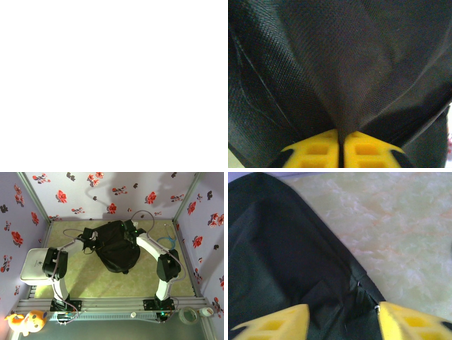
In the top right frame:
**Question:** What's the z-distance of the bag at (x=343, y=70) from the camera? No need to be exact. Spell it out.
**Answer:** three inches

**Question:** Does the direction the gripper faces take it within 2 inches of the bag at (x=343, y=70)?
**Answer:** yes

